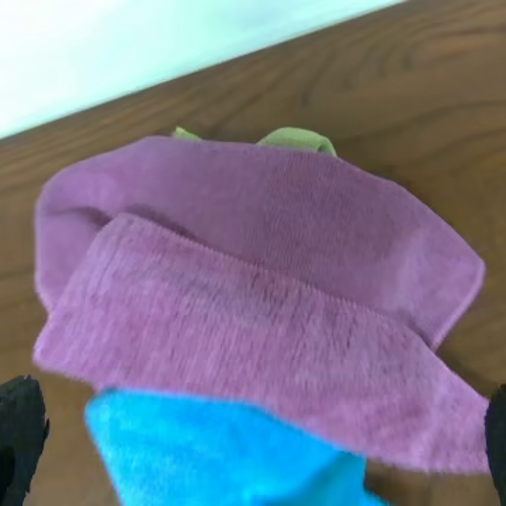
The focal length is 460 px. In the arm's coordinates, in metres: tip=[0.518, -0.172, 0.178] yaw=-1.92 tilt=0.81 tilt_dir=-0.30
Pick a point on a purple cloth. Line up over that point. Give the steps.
Purple cloth: at (257, 280)
Where the gripper would land: (275, 426)
Error right in the image ≈ -0.008 m
Error up in the image ≈ 0.065 m
Image right, in the arm's axes = (cos(yaw), sin(yaw)) = (cos(-1.92), sin(-1.92)) = (-0.342, -0.940)
Image up, in the arm's axes = (-sin(yaw), cos(yaw)) = (0.940, -0.342)
Move = error right · image right + error up · image up = -0.008 · (-0.342, -0.940) + 0.065 · (0.940, -0.342) = (0.064, -0.015) m
Goal = tip + move = (0.518, -0.172) + (0.064, -0.015) = (0.582, -0.187) m
Distance to move = √(0.064² + (-0.015)²) = 0.066 m
Lined up before moving (within 0.02 m)? 0.066 ≥ 0.02, so no
